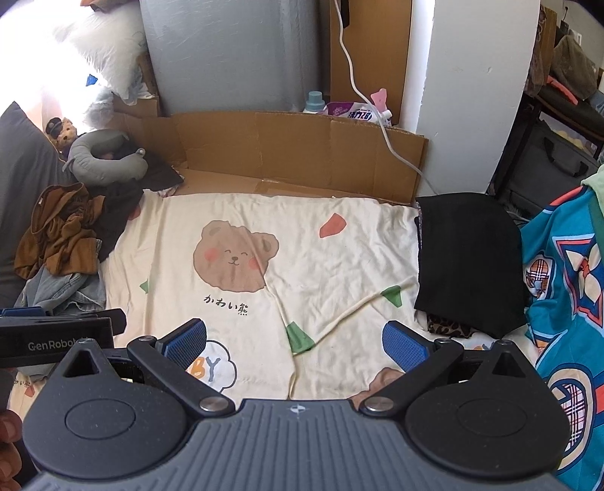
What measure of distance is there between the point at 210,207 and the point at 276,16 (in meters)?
0.523

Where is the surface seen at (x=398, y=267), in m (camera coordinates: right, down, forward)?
(0.206, 0.026, 0.566)

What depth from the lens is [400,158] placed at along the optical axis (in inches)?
22.51

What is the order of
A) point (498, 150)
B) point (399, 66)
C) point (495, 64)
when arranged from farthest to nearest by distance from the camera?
point (399, 66) > point (498, 150) > point (495, 64)

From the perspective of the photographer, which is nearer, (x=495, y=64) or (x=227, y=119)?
(x=495, y=64)

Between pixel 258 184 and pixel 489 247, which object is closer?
pixel 489 247

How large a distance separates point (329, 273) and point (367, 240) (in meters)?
0.122

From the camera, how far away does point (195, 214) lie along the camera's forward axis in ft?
2.281

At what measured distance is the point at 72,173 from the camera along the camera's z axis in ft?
1.925

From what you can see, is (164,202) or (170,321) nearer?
(170,321)

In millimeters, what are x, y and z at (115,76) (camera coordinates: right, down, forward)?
(-539, -522, 553)

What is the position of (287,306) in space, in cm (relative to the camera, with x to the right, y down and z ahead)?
(-2.6, 9.8, 53.1)

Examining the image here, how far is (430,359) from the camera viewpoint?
76 millimetres

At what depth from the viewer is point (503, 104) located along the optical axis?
413mm

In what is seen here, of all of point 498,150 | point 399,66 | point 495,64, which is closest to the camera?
point 495,64

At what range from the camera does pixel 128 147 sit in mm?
770

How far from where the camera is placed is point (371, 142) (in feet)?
1.946

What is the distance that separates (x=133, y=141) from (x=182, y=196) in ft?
1.072

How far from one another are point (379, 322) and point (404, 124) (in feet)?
1.818

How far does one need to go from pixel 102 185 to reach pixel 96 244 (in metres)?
0.176

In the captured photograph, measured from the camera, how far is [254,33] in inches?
20.10

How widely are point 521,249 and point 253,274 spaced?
0.600 m

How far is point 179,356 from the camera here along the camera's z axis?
9.9cm
